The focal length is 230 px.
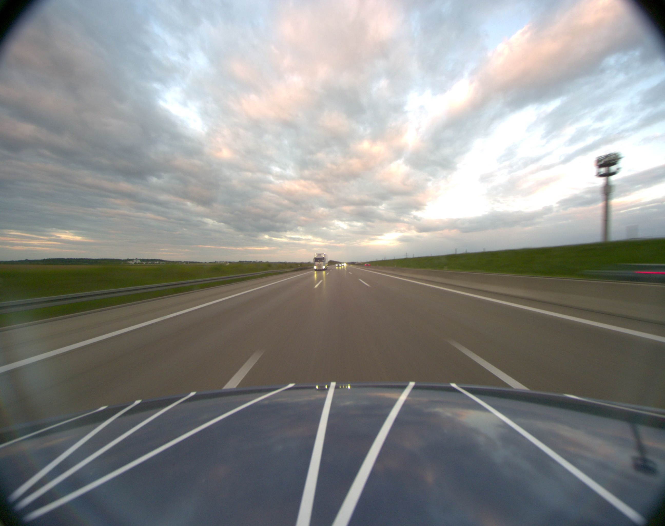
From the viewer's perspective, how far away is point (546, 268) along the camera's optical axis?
32146mm

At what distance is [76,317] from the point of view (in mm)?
7907

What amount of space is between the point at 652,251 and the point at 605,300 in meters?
30.4

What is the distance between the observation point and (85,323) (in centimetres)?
729

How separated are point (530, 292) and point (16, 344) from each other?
14793mm

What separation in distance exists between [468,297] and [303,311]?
7.20 metres

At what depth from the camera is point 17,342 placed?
18.3 feet

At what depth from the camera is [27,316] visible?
6.97 metres

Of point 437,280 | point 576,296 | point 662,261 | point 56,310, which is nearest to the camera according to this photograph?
point 576,296

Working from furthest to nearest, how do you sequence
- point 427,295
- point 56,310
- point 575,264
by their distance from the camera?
point 575,264, point 427,295, point 56,310

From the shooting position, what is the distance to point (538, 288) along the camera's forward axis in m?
8.12

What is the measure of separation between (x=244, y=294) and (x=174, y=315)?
5.26m

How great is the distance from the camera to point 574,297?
22.7ft

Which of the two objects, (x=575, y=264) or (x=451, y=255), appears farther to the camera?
(x=451, y=255)

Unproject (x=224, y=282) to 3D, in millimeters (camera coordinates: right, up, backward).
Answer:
(-8945, -1353, -19118)

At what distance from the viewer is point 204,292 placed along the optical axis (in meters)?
15.2

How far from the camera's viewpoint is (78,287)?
1066 centimetres

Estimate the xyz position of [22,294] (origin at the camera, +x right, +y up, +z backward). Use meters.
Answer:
(-11.59, -1.06, -8.68)

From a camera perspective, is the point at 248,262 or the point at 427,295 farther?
the point at 248,262

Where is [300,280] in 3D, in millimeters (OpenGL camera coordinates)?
(-3231, -1485, -22641)

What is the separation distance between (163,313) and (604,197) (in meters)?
113

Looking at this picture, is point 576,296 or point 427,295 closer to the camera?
point 576,296

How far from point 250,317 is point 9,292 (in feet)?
30.0
